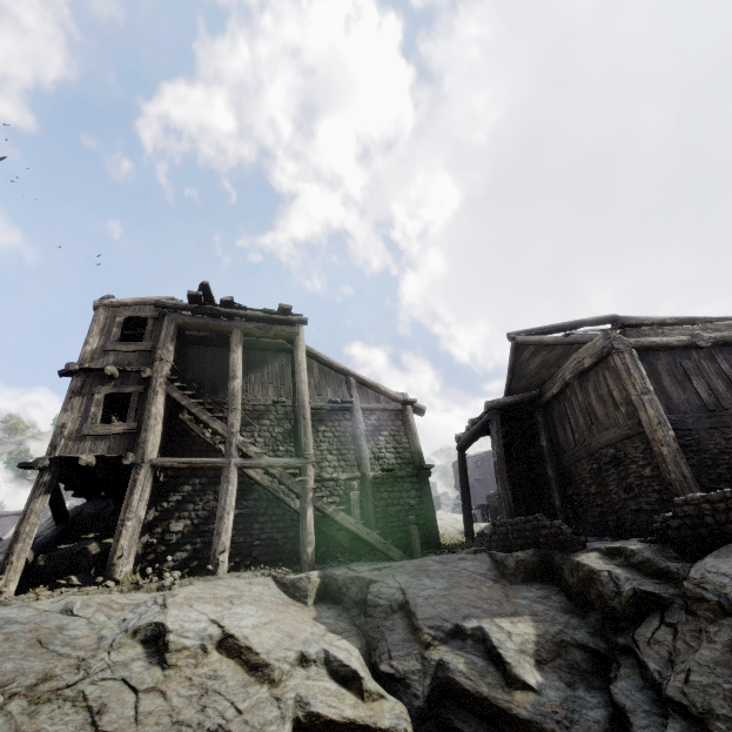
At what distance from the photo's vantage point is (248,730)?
202 inches

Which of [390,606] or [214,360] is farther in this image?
[214,360]

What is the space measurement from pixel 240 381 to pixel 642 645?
11.6m

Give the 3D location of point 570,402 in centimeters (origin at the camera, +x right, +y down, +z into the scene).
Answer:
(713, 129, 1323)

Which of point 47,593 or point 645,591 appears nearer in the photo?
point 645,591

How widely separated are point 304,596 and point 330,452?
6354 millimetres

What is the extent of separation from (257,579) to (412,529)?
517 centimetres

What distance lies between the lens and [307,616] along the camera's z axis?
7.97m

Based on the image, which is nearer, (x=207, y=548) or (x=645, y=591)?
(x=645, y=591)

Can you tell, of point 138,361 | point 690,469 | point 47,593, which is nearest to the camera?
point 47,593

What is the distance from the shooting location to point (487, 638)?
7.07 m

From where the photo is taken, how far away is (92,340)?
11884 mm

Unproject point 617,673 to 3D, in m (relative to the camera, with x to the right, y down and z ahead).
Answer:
(4.16, 5.11, 6.29)

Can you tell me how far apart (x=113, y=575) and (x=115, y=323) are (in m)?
7.60

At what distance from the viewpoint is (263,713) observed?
5423 mm

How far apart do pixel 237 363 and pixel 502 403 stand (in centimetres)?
1025

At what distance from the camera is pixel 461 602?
8.03 metres

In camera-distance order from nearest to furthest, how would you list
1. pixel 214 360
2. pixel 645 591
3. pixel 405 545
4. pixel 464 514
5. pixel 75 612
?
pixel 75 612
pixel 645 591
pixel 405 545
pixel 214 360
pixel 464 514

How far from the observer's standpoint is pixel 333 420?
15.5m

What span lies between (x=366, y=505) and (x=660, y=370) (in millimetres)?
10348

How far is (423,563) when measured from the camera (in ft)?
31.7

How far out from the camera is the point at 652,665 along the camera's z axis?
18.6ft

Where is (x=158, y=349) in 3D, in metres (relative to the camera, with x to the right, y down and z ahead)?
(-6.86, -0.53, 12.29)
